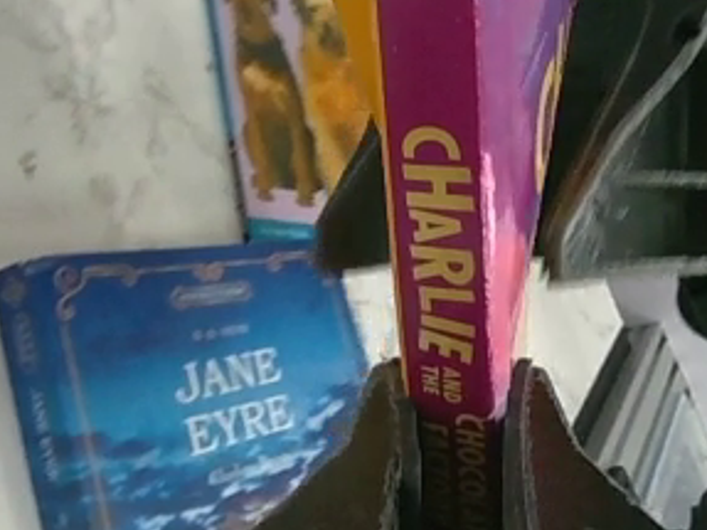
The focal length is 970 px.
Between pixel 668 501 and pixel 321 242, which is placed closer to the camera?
pixel 321 242

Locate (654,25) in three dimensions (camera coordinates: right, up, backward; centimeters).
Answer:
(7.6, 6.1, -23.7)

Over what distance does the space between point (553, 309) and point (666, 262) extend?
17.74 inches

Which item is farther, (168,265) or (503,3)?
(168,265)

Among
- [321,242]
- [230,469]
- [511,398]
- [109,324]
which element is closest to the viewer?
[511,398]

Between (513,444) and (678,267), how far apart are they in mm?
154

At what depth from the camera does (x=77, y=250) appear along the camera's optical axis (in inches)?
14.53

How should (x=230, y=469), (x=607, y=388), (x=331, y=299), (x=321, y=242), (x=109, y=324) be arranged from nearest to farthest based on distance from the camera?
(x=321, y=242)
(x=109, y=324)
(x=230, y=469)
(x=331, y=299)
(x=607, y=388)

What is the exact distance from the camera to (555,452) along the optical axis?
101mm

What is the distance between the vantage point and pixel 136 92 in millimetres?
415

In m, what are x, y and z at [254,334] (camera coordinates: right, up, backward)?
(-0.038, -0.027, -0.387)

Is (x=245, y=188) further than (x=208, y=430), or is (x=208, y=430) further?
(x=245, y=188)

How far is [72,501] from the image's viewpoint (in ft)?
1.038

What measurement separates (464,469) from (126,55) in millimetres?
351

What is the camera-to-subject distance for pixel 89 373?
0.327m

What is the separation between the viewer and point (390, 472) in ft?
0.319

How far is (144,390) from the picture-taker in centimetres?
34.2

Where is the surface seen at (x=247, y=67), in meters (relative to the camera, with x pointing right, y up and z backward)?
(-0.049, 0.094, -0.469)

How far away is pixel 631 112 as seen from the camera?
21.8 centimetres

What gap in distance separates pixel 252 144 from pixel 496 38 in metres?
0.368

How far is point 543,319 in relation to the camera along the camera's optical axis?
66.3 centimetres

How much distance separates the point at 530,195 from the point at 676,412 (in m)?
0.766
